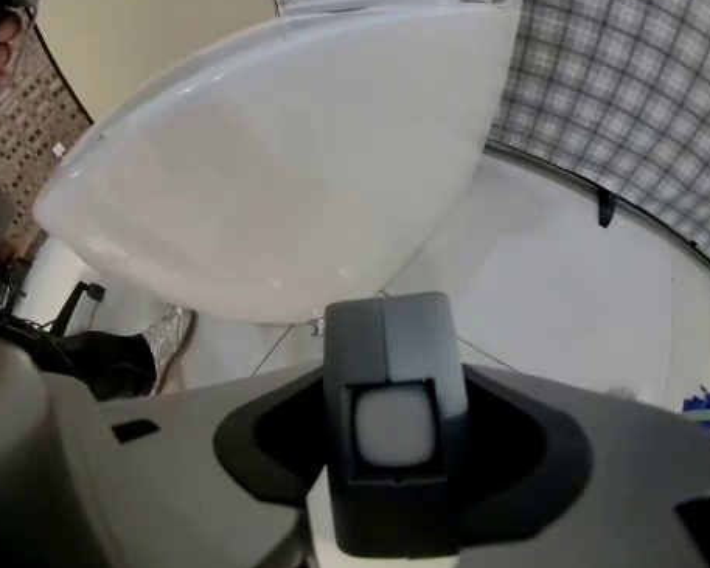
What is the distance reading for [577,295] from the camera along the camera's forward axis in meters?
0.365

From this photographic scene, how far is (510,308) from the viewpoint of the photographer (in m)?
0.398

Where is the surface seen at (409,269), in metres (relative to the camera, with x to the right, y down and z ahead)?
(0.113, -0.030, 0.477)

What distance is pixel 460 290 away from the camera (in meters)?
0.435

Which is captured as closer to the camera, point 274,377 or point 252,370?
point 274,377

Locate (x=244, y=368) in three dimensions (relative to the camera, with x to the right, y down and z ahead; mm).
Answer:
(-221, 170, 456)

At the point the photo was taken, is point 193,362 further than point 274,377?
Yes

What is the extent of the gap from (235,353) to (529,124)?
88.1 cm

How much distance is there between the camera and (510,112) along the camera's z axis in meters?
0.418

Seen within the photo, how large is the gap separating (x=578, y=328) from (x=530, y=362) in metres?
0.135

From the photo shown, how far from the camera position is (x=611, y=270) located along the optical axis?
1.157 ft

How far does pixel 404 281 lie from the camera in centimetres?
46.9

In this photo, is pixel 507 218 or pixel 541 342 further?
pixel 507 218

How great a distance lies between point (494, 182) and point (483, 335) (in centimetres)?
41.6

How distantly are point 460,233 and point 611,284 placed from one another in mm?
387

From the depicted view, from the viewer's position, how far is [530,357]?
0.355 m

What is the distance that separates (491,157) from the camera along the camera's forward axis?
553 mm

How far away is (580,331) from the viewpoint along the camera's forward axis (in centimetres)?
34.0

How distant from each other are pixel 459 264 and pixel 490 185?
266 mm

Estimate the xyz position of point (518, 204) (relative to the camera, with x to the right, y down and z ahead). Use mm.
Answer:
(408, -196, 476)

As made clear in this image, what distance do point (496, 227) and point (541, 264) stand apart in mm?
135
